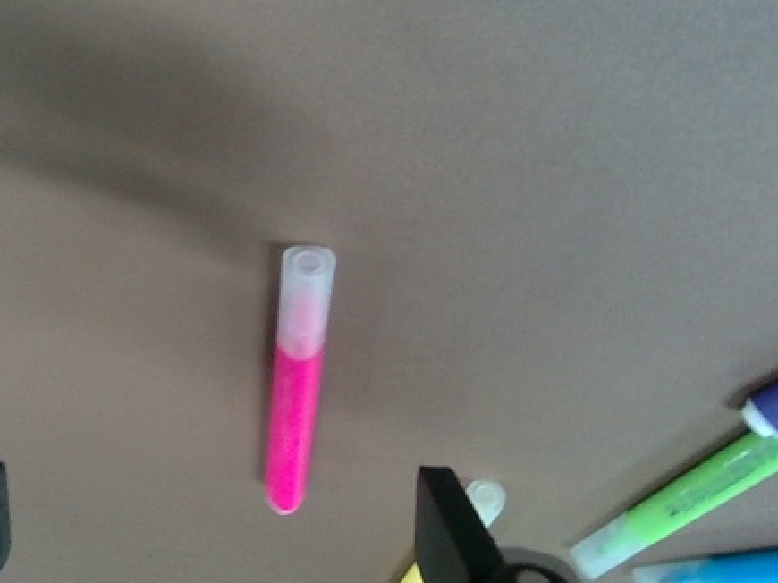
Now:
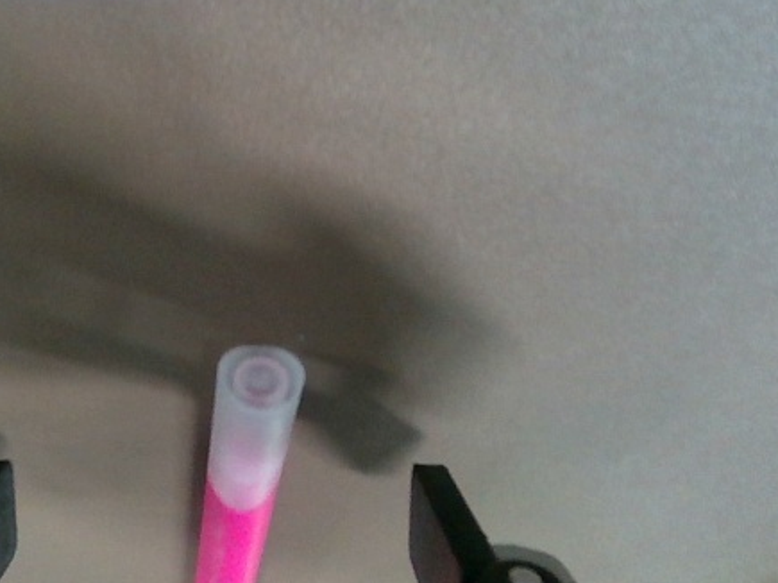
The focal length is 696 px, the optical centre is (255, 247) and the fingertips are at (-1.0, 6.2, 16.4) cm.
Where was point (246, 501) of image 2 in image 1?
[304, 350]
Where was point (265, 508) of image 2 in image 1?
[319, 356]
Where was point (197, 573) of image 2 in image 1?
[269, 428]
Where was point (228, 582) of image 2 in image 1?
[294, 430]
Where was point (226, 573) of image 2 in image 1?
[292, 420]
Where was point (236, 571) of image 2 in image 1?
[300, 420]
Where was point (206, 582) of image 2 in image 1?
[276, 433]
